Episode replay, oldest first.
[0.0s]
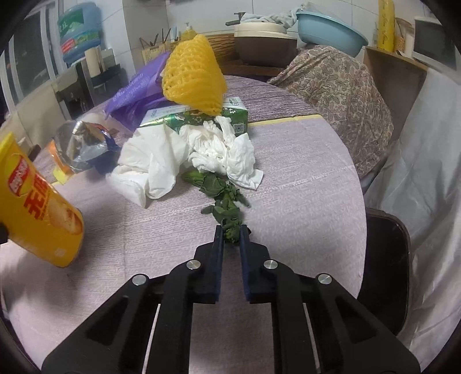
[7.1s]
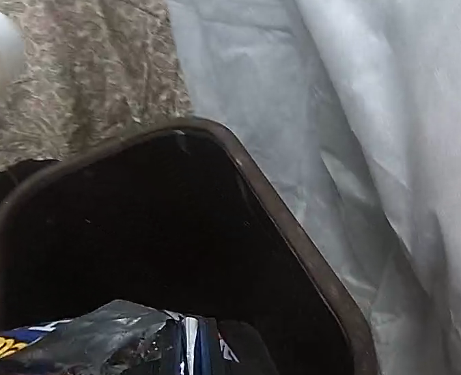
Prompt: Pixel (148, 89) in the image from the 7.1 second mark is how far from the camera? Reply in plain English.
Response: Pixel (148, 89) in the image from the 7.1 second mark sits 80.9 cm from the camera.

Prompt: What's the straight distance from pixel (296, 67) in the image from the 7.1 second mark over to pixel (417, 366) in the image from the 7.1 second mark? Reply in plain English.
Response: The direct distance between pixel (296, 67) in the image from the 7.1 second mark and pixel (417, 366) in the image from the 7.1 second mark works out to 27.8 cm.

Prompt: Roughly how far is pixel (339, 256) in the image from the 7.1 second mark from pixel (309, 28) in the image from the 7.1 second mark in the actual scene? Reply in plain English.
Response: Measured in 3D, the distance from pixel (339, 256) in the image from the 7.1 second mark to pixel (309, 28) in the image from the 7.1 second mark is 23.2 cm.

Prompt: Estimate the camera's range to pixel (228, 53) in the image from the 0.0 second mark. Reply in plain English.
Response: The range from the camera to pixel (228, 53) in the image from the 0.0 second mark is 63.7 cm.

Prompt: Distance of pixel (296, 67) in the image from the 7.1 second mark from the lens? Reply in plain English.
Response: The estimated depth of pixel (296, 67) in the image from the 7.1 second mark from the camera is 36.6 cm.

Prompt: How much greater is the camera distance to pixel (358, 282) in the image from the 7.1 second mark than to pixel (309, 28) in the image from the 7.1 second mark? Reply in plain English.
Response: Along the optical axis, pixel (358, 282) in the image from the 7.1 second mark is offset behind pixel (309, 28) in the image from the 7.1 second mark by 13.8 cm.

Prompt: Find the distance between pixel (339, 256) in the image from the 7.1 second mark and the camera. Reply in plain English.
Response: The range from the camera to pixel (339, 256) in the image from the 7.1 second mark is 39.7 cm.

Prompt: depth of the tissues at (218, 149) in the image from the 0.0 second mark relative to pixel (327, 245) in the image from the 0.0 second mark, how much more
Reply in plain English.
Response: How much farther the tissues at (218, 149) in the image from the 0.0 second mark is than pixel (327, 245) in the image from the 0.0 second mark from the camera: 3.5 cm.

